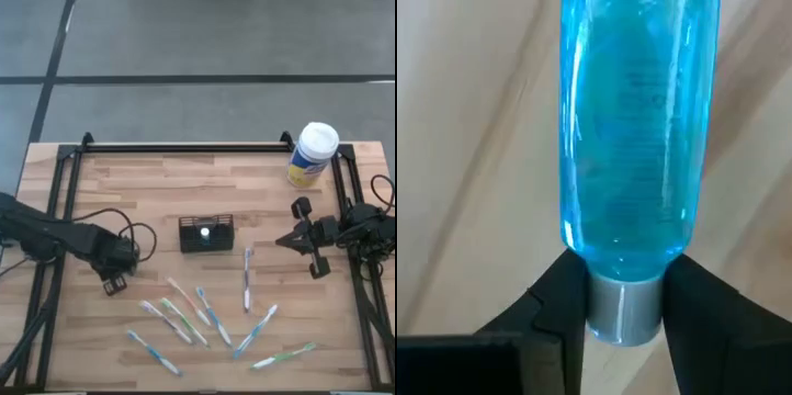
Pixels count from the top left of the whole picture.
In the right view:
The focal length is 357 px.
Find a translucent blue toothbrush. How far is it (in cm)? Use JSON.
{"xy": [637, 131], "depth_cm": 7.8}
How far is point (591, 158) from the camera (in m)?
0.08
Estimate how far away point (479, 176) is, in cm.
13.5
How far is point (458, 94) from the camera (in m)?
0.13
